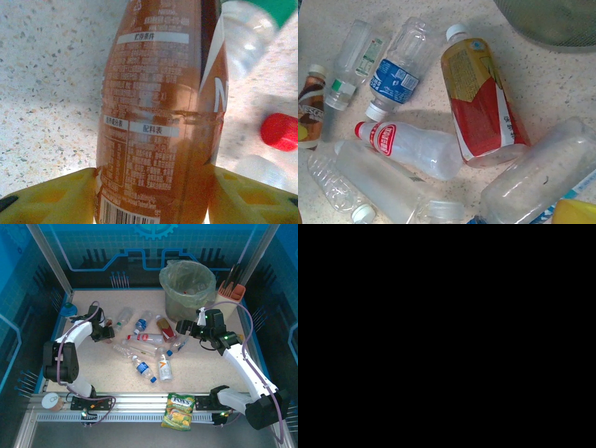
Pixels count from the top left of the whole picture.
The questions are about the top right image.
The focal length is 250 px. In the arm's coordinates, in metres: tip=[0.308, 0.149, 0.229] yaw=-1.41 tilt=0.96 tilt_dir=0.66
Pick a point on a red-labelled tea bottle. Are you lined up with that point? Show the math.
Red-labelled tea bottle: at (479, 104)
Where the gripper would land if it went straight down: (533, 210)
Gap right in the picture: about -0.033 m
Gap up in the picture: about 0.102 m
Picture right, in the arm's axes = (cos(yaw), sin(yaw)) = (cos(-1.41), sin(-1.41)) = (0.160, -0.987)
Picture up, in the arm's axes = (-sin(yaw), cos(yaw)) = (0.987, 0.160)
Move = gap right * picture right + gap up * picture up = -0.033 * (0.160, -0.987) + 0.102 * (0.987, 0.160) = (0.095, 0.049) m
Goal = tip + move = (0.308, 0.149) + (0.095, 0.049) = (0.403, 0.198) m
Distance to move = sqrt(0.095^2 + 0.049^2) = 0.107 m
Lined up (within 0.02 m)? 0.107 >= 0.02, so no
